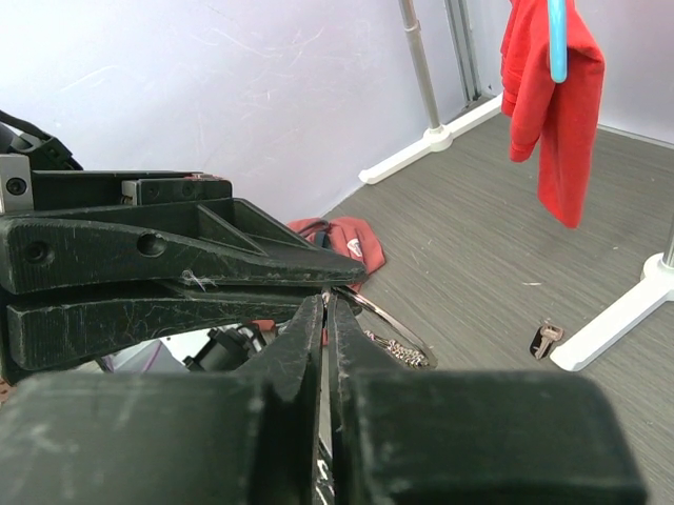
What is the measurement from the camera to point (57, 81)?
0.614 metres

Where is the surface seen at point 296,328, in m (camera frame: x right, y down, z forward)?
(-0.009, 0.019, 0.112)

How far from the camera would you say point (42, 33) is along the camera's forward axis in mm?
579

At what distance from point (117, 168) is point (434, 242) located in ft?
1.851

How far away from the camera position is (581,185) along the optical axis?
434 mm

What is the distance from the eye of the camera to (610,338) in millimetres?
485

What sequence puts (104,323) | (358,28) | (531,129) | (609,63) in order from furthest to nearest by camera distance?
(358,28) > (609,63) > (531,129) > (104,323)

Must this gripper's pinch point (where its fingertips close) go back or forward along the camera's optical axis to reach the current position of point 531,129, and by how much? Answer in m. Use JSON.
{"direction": "forward", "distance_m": 0.253}

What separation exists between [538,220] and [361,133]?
16.49 inches

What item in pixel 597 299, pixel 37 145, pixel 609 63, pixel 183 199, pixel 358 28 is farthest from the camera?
pixel 358 28

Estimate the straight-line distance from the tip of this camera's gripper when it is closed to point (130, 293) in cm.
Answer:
6.9

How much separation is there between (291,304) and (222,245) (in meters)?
0.040

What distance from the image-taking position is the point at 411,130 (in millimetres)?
960

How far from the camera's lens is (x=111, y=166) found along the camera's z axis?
0.708 meters

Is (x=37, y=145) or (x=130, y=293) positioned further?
(x=37, y=145)

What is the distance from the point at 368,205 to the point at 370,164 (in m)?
0.152

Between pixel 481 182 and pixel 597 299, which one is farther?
pixel 481 182

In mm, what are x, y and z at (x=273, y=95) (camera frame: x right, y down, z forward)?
(-109, -304, 773)

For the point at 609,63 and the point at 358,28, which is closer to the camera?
the point at 609,63

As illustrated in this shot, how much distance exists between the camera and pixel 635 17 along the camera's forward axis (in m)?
0.595

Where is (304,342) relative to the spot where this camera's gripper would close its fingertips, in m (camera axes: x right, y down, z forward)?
(-0.004, 0.003, -0.047)

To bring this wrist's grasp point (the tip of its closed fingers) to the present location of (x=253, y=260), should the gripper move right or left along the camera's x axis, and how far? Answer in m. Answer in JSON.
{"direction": "left", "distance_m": 0.026}

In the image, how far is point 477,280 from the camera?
63.3 cm

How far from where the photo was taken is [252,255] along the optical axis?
0.513 ft

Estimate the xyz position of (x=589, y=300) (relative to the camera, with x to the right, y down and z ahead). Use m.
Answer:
(0.342, 0.057, 0.543)

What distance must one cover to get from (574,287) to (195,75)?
677 mm

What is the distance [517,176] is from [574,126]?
37.2 centimetres
